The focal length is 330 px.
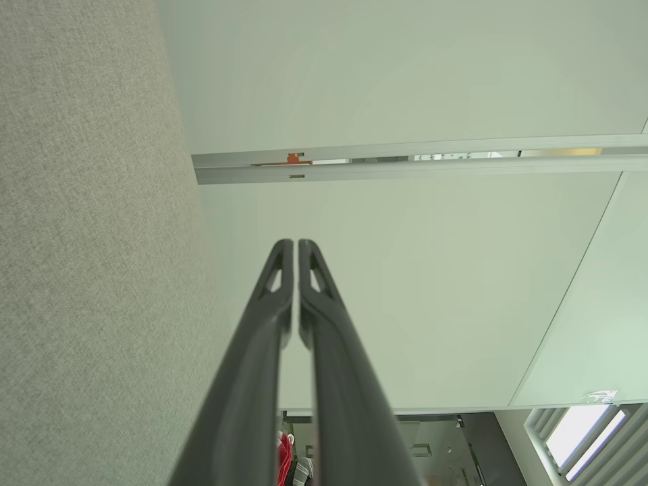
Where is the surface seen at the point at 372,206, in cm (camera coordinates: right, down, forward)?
(11.3, -8.7, 79.9)

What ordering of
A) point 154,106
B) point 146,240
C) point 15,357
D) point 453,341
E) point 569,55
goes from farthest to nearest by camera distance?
point 453,341
point 569,55
point 154,106
point 146,240
point 15,357

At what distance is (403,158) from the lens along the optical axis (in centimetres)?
74.1

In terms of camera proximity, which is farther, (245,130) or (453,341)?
(453,341)

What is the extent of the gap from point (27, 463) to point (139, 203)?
0.599ft

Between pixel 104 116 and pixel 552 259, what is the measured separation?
101.6cm

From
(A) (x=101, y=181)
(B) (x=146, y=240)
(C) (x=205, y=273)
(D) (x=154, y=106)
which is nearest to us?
(A) (x=101, y=181)

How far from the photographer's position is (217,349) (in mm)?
461

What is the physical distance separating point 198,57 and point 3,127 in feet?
1.848

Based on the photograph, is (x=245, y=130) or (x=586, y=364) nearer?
(x=245, y=130)

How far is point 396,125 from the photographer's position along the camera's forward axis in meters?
0.699

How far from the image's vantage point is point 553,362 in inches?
44.40

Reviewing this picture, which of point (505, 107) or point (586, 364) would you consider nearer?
point (505, 107)

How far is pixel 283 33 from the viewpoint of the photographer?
0.592 metres

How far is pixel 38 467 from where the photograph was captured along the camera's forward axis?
0.518 feet

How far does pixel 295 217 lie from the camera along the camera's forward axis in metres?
0.805

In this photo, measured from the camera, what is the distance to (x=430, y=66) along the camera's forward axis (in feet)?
2.091

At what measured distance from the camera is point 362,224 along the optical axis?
82.3cm

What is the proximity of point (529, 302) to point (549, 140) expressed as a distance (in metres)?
0.470

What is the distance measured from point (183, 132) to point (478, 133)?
0.601m

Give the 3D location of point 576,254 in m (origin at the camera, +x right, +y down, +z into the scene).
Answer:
(0.635, 0.029, 0.896)

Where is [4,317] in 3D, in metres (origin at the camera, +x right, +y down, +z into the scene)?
(-0.153, 0.037, 0.139)

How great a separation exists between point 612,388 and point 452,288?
79.6cm
